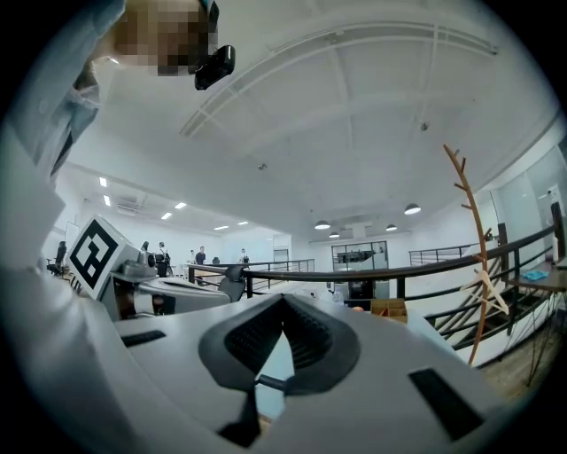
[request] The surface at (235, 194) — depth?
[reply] 3.32 meters
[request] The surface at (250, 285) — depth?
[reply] 1.43 meters
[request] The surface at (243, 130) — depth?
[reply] 2.34 meters
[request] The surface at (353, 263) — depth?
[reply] 6.18 meters
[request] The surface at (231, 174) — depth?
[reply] 3.16 meters
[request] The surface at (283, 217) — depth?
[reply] 5.10 meters
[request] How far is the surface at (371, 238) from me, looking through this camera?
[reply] 6.00 meters
